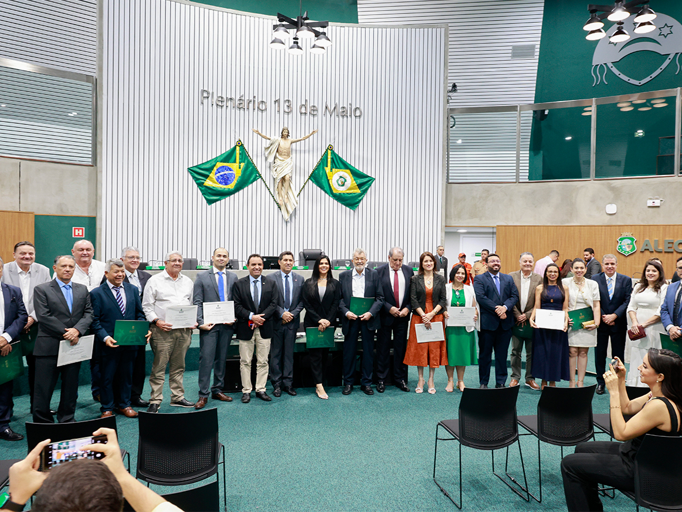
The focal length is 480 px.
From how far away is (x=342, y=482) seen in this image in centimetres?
338

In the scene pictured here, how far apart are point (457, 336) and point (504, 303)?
676mm

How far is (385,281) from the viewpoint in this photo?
18.7 feet

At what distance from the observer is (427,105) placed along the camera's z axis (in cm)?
1101

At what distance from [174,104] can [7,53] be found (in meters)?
3.09

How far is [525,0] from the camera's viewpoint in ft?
39.6

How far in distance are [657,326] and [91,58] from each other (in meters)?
11.0

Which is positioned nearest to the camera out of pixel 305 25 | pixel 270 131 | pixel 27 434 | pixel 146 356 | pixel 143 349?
pixel 27 434

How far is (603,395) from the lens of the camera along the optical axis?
5.59 metres

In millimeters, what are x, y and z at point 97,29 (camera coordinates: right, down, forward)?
(-4647, -4326, 9079)

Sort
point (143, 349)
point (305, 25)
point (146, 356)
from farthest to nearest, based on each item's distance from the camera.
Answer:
point (305, 25) → point (146, 356) → point (143, 349)

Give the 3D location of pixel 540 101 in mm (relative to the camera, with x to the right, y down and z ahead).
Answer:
(4914, -3808, 11758)

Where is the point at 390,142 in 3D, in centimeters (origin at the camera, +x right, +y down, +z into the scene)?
(114, -262, 1100)

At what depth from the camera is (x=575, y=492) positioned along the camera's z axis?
2.62 meters

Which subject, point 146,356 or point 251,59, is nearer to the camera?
point 146,356

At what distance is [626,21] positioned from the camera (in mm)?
11507

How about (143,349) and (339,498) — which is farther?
(143,349)

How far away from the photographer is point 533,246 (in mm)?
11093

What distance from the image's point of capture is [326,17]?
12265mm

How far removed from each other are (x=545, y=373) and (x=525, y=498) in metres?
2.53

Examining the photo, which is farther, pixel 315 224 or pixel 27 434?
pixel 315 224

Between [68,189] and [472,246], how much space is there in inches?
348

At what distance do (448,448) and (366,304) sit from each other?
1926 millimetres
